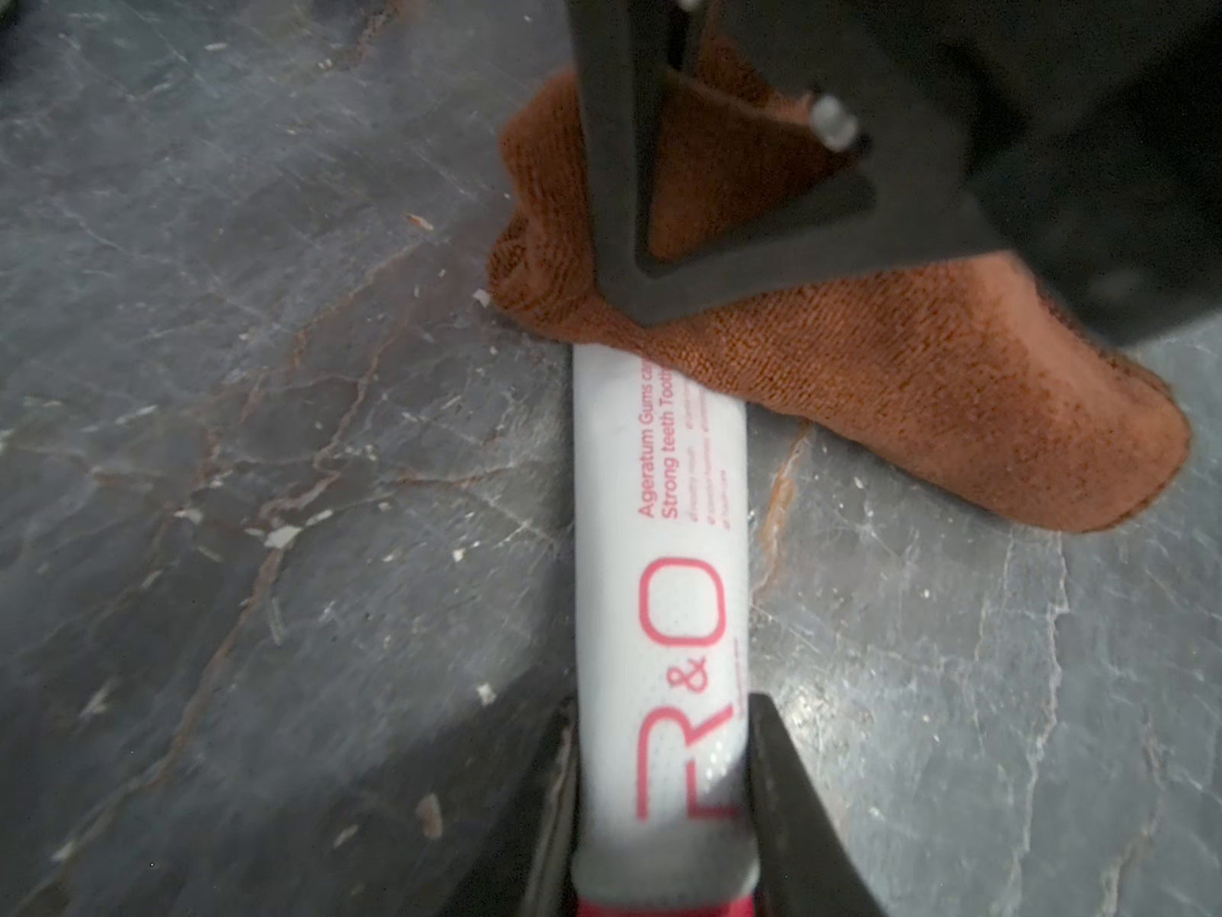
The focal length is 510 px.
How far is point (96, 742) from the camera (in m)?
0.080
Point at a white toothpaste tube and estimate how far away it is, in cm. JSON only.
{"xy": [667, 844], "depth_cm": 7.1}
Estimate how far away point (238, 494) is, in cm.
9.7
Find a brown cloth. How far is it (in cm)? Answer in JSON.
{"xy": [932, 361], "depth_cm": 10.0}
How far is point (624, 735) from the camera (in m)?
0.078
